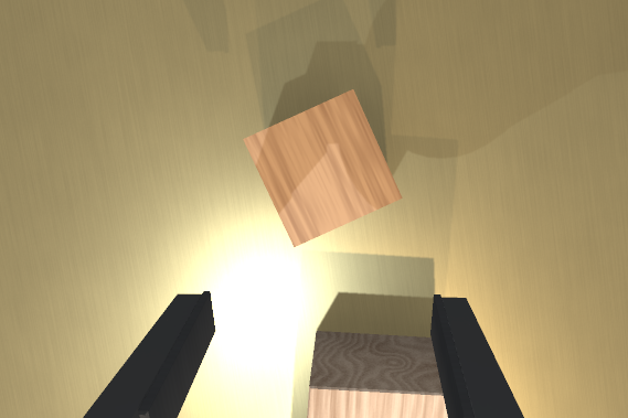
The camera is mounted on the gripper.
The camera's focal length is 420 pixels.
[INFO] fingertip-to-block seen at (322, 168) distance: 2 inches
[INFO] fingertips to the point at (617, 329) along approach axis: 3 inches
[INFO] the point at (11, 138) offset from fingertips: left by 6 inches; up by 1 inch; forward by 4 inches
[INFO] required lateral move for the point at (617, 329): right
